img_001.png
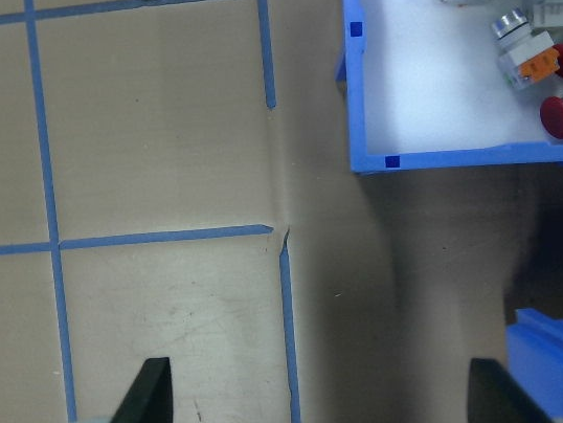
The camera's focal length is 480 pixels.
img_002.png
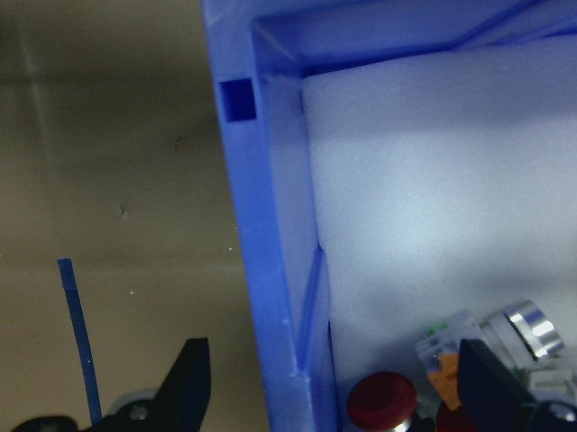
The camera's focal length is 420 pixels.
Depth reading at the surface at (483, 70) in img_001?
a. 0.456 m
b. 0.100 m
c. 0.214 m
a. 0.456 m
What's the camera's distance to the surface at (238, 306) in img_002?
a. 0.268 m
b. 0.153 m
a. 0.268 m
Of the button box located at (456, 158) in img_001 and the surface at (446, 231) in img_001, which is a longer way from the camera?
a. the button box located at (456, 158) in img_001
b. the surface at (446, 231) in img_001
b. the surface at (446, 231) in img_001
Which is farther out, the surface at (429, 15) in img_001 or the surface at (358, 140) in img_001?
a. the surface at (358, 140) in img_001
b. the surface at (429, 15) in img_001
b. the surface at (429, 15) in img_001
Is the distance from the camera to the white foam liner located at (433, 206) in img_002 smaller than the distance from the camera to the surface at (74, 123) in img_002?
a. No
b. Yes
b. Yes
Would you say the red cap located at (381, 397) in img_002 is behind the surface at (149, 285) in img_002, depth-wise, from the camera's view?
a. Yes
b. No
b. No
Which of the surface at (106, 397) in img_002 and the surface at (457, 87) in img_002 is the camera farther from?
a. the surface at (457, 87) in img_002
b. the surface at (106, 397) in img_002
b. the surface at (106, 397) in img_002
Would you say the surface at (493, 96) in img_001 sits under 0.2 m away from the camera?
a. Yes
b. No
b. No
